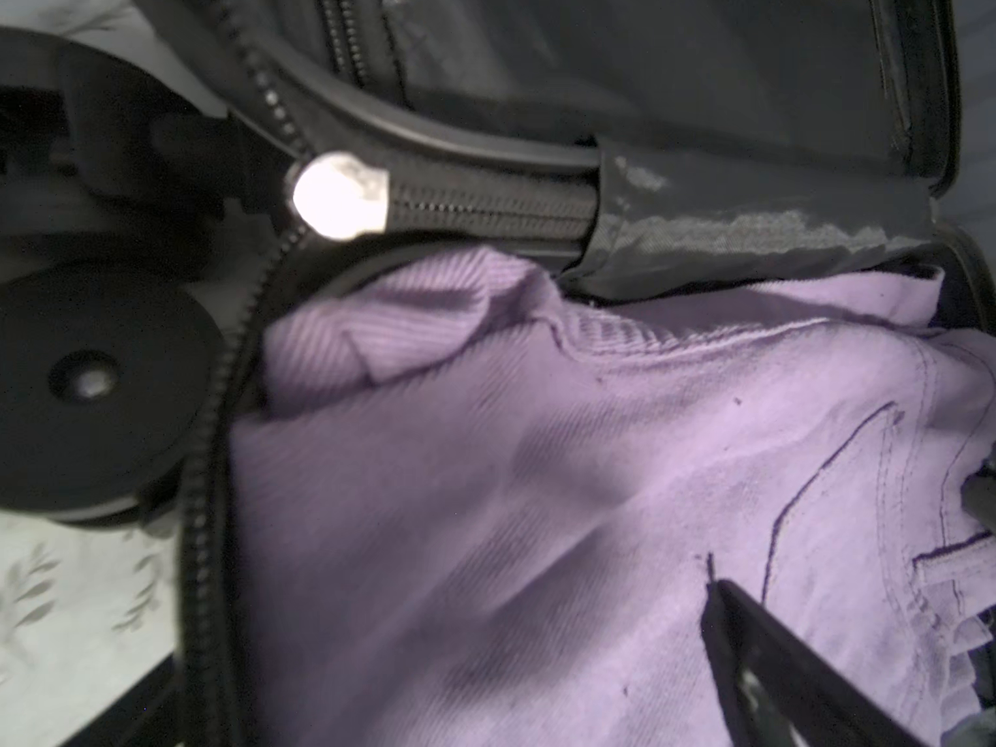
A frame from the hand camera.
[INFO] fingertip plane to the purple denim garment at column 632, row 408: 3.4cm.
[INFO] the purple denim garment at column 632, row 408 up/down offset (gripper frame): Up by 2.5cm.
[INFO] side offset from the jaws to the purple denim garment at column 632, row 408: Right by 3.9cm.
